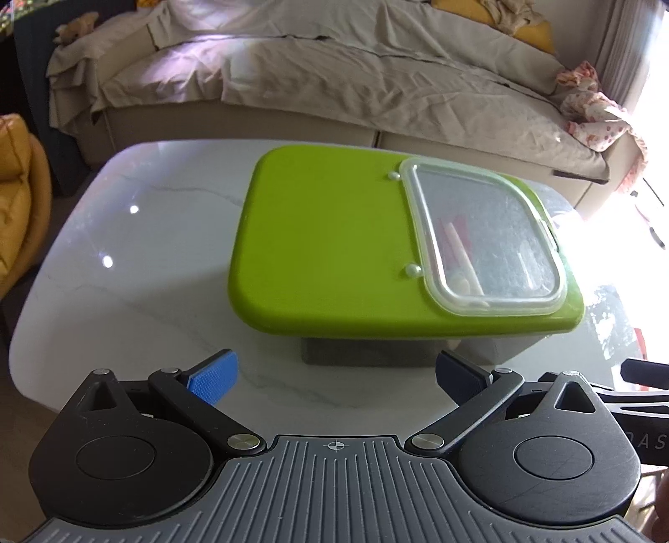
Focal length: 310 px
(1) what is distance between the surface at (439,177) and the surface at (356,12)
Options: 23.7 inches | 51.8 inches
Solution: 51.8 inches
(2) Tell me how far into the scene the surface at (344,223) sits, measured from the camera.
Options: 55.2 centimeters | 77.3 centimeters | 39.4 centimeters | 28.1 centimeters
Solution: 28.1 centimeters
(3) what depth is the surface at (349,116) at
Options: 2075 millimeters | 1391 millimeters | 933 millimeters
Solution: 933 millimeters
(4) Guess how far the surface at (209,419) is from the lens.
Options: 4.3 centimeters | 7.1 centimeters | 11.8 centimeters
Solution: 7.1 centimeters
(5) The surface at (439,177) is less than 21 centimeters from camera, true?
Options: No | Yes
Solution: No
